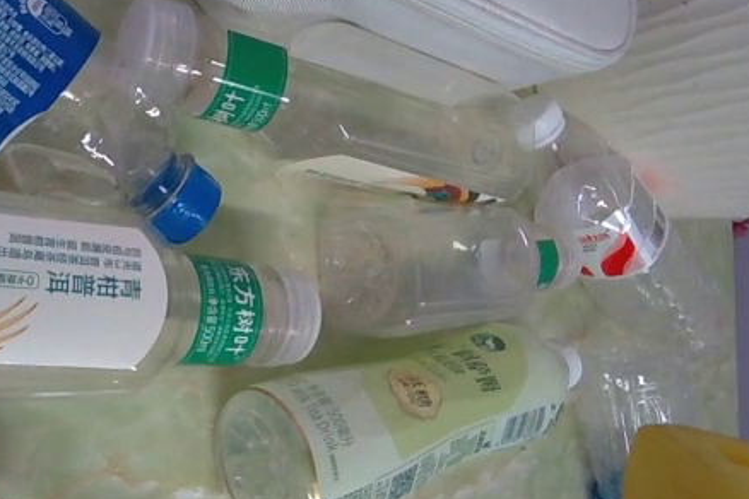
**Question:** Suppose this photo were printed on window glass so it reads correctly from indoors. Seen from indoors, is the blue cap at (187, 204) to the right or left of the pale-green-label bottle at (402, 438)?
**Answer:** left

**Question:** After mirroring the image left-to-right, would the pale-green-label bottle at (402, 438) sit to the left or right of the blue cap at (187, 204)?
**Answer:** left

